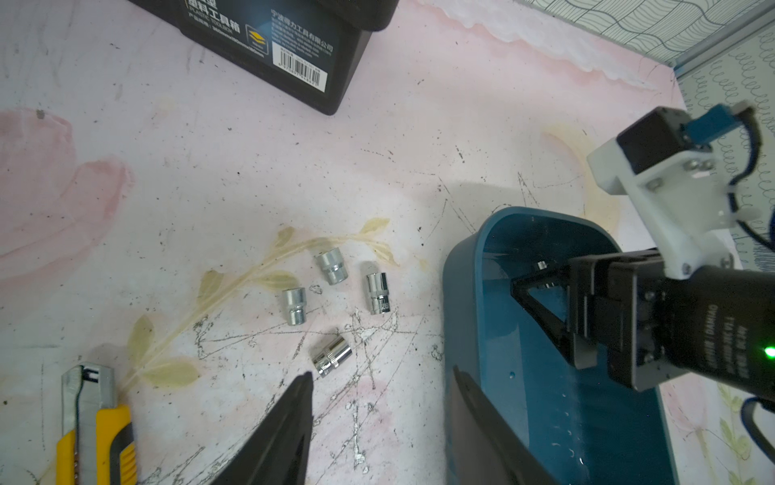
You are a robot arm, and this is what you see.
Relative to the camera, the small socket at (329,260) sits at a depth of 20.2 centimetres.
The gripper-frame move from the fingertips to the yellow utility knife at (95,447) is 14.5 centimetres left, 6.4 centimetres down and 1.5 centimetres forward.
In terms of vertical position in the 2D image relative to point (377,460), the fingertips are further up.
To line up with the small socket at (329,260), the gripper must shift left.
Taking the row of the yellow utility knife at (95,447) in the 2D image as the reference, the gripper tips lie above it.
